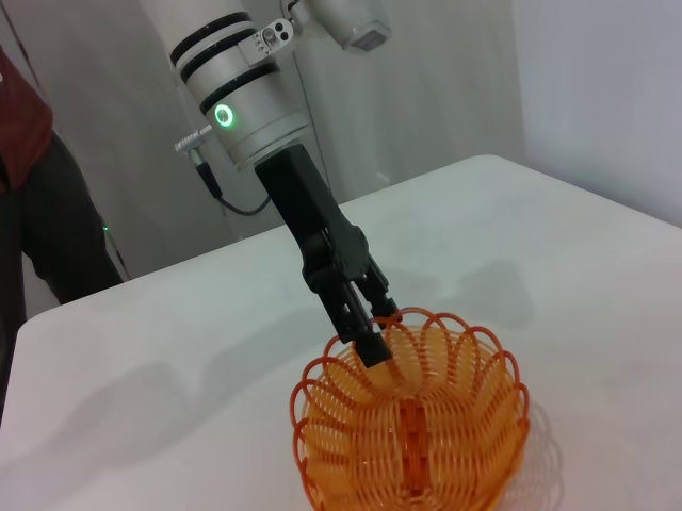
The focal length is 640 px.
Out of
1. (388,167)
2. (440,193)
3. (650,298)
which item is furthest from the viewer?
(388,167)

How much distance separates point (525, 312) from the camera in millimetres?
486

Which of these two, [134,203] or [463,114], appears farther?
[134,203]

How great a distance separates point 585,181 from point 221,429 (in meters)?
0.464

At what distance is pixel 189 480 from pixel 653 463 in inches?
10.56

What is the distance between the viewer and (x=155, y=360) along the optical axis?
20.80 inches

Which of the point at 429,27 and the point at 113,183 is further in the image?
the point at 113,183

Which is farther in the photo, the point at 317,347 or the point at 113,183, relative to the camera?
the point at 113,183

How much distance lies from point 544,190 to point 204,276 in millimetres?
356

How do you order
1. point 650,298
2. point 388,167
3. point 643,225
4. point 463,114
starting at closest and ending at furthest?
point 650,298 < point 643,225 < point 463,114 < point 388,167

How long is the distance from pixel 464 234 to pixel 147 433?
1.083ft

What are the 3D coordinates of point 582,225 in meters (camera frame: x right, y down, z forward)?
(0.211, -0.029, 0.586)

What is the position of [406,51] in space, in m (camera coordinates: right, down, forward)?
(0.092, -0.327, 1.027)

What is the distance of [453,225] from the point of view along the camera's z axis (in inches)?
24.99

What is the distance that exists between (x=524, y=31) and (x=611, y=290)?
1.125ft

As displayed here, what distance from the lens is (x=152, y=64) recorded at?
1539mm

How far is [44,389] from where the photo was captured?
52.4 centimetres

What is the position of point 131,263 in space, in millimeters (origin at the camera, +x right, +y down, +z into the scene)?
(-602, 16, 1802)

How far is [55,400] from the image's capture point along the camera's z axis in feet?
1.663

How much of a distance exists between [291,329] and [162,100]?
121.4 cm

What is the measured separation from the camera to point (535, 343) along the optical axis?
1.485ft

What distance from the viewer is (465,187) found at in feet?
2.318

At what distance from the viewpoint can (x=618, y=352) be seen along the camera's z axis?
428 millimetres
